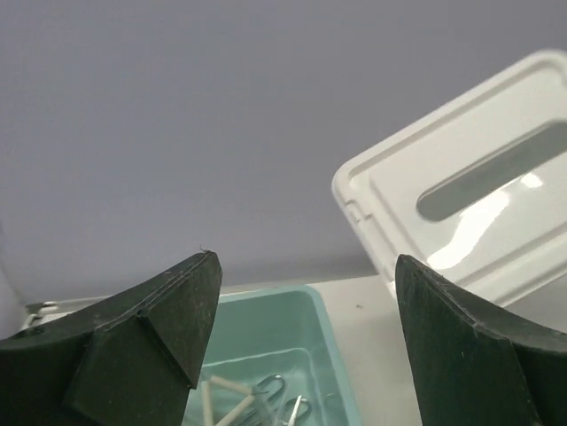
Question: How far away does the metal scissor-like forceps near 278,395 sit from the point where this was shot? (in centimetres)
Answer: roughly 51.3 centimetres

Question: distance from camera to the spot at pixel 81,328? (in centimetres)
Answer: roughly 7.8 centimetres

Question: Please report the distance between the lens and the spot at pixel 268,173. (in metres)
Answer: roughly 0.623 metres

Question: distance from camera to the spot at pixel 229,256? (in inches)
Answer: roughly 27.5 inches

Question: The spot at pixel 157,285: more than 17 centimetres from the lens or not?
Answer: no

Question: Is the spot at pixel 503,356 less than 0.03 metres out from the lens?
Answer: no

